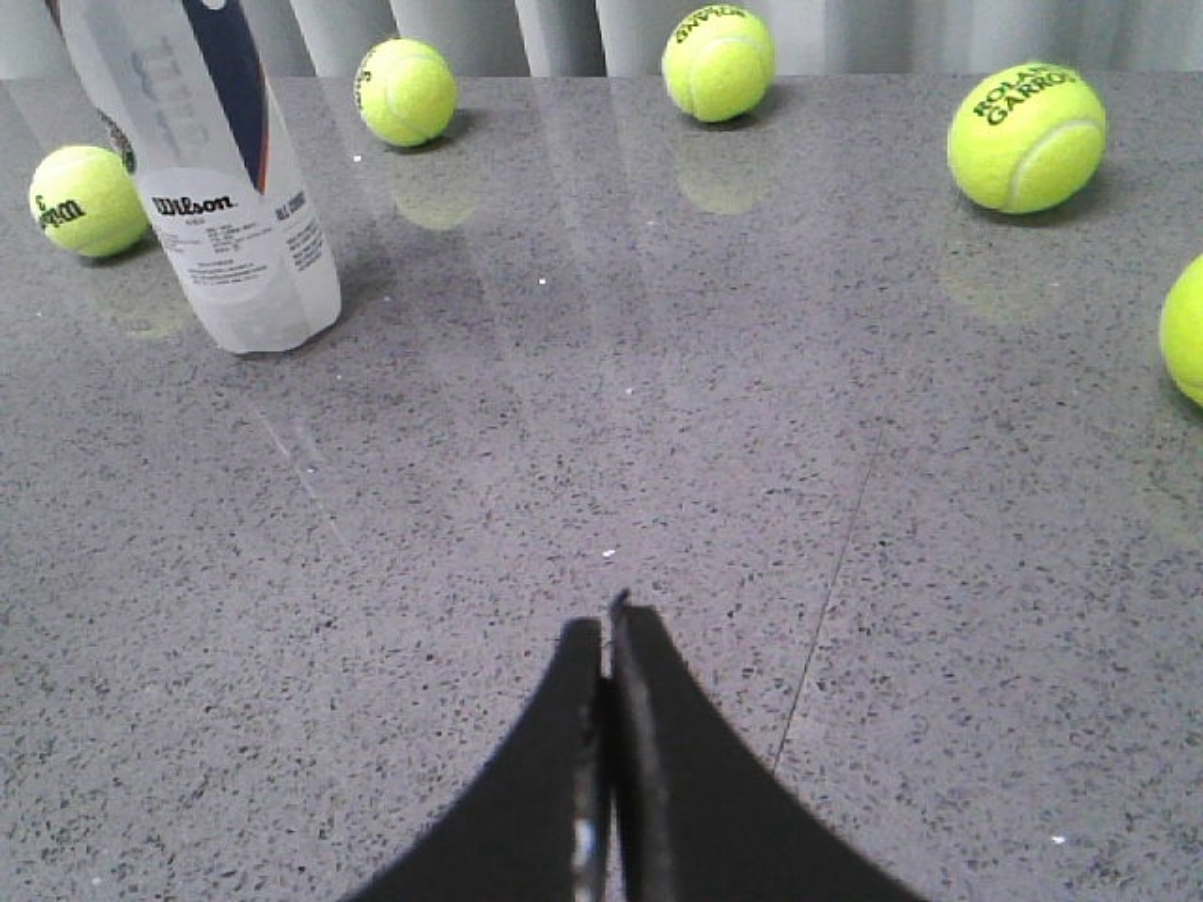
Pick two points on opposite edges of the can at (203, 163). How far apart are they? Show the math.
Actual span ≈ 6.7 cm
Endpoints: (138, 189), (287, 131)
Span in pixels = √((287 - 138)² + (189 - 131)²) = 160 px
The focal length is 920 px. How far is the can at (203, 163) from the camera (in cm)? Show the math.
Depth = focal length · actual span / span in pixels = 920 · 6.7 / 160 = 38.5 cm
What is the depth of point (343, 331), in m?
0.471
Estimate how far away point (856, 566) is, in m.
0.299
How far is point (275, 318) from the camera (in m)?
0.449
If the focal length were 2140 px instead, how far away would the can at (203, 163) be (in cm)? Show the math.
Depth = focal length · actual span / span in pixels = 2140 · 6.7 / 160 = 89.6 cm
